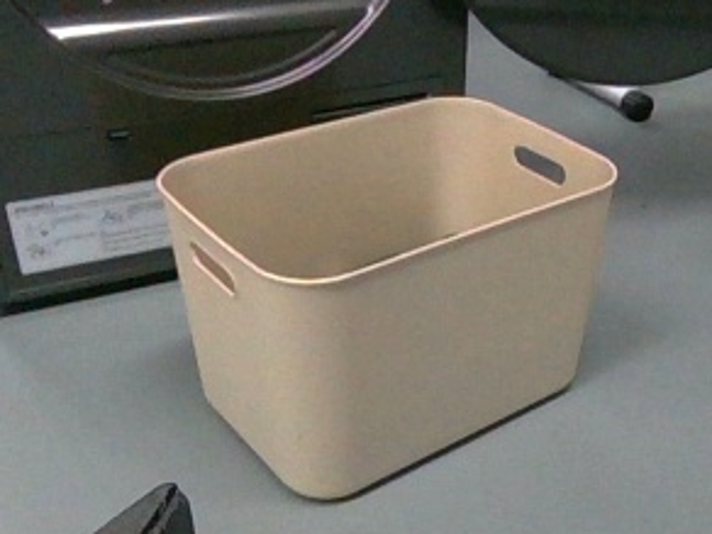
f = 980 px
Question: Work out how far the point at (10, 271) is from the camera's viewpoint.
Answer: 112.9 cm

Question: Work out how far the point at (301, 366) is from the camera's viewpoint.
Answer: 79.8 cm

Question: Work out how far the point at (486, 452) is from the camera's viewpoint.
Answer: 92.2 cm

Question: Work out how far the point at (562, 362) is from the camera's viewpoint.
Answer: 96.2 cm

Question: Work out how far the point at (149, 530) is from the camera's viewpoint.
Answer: 9.3 cm

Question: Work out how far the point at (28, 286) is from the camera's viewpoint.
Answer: 114.3 cm

